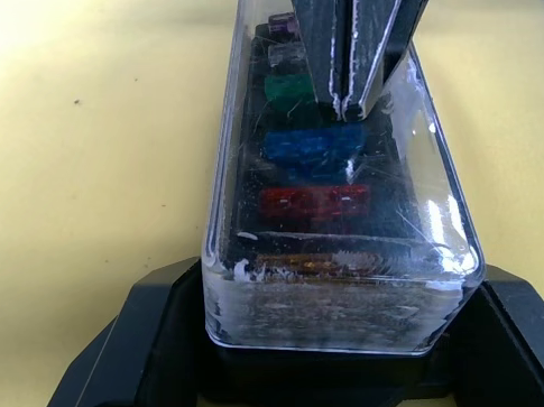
Query: How far does the red fuse at 317,204 extend at its longest?
Result: 0.017 metres
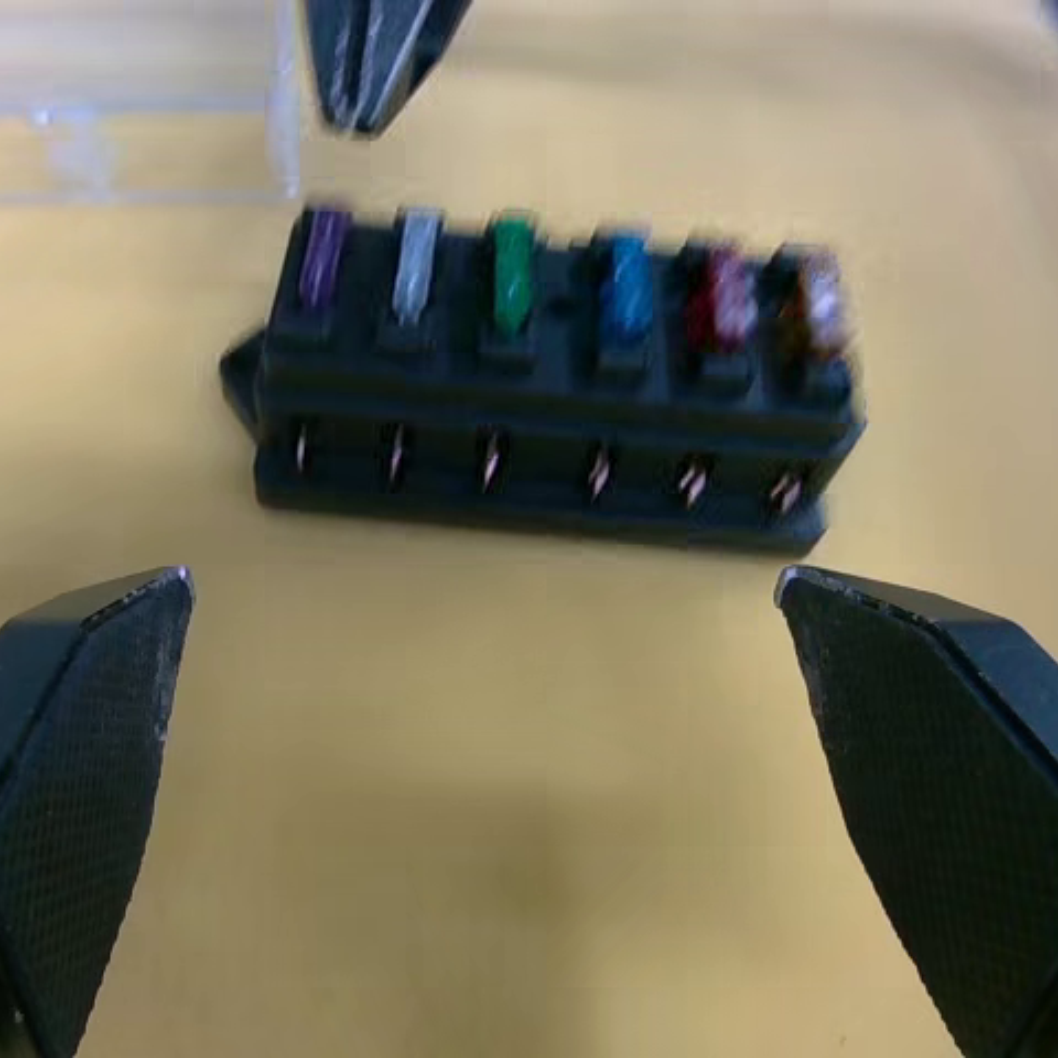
Query: How far does the small black slotted fuse box extend at its longest?
[1] 0.065 metres
[2] 0.102 metres
Result: 2
